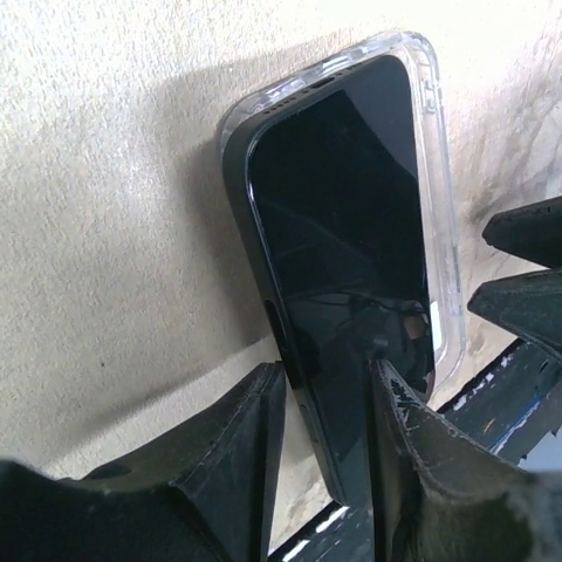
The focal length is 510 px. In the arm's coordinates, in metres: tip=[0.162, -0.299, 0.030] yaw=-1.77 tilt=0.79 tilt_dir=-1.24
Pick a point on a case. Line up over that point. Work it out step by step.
Case: at (432, 163)
Where the gripper would land: (315, 363)
Error right in the picture ≈ 0.070 m
Error up in the picture ≈ 0.047 m
Picture right, in the arm's axes = (cos(yaw), sin(yaw)) = (cos(-1.77), sin(-1.77)) = (-0.198, -0.980)
Picture up, in the arm's axes = (-sin(yaw), cos(yaw)) = (0.980, -0.198)
Move = error right × picture right + error up × picture up = 0.070 × (-0.198, -0.980) + 0.047 × (0.980, -0.198) = (0.032, -0.078) m
New position = tip + move = (0.162, -0.299) + (0.032, -0.078) = (0.194, -0.377) m
Distance to move = √(0.032² + (-0.078)²) = 0.084 m
Lined up to begin with (within 0.02 m)? 0.084 ≥ 0.02, so no
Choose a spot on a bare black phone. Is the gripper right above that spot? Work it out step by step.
Bare black phone: at (321, 182)
Where the gripper would land: (315, 363)
Error right in the picture ≈ 0.005 m
Error up in the picture ≈ 0.054 m
Picture right, in the arm's axes = (cos(yaw), sin(yaw)) = (cos(-1.77), sin(-1.77)) = (-0.198, -0.980)
Picture up, in the arm's axes = (-sin(yaw), cos(yaw)) = (0.980, -0.198)
Move = error right × picture right + error up × picture up = 0.005 × (-0.198, -0.980) + 0.054 × (0.980, -0.198) = (0.052, -0.016) m
New position = tip + move = (0.162, -0.299) + (0.052, -0.016) = (0.214, -0.315) m
Distance to move = √(0.052² + (-0.016)²) = 0.054 m
Lined up (within 0.02 m)? 0.054 ≥ 0.02, so no
